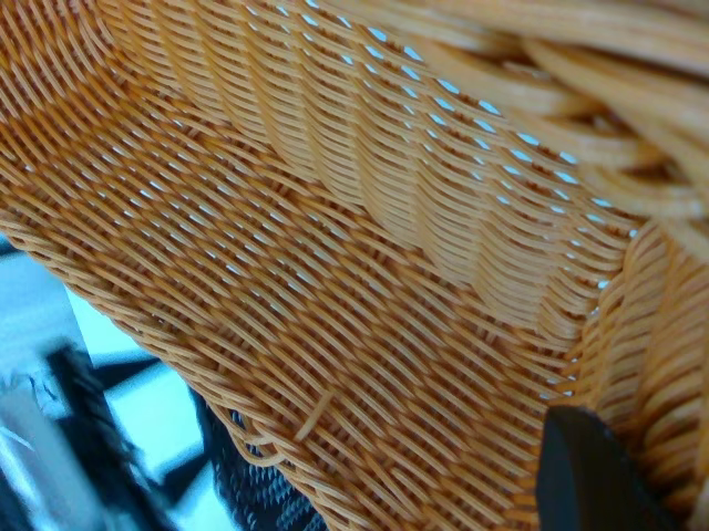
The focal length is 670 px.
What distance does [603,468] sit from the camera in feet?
0.329

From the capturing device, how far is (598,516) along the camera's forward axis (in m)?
0.089
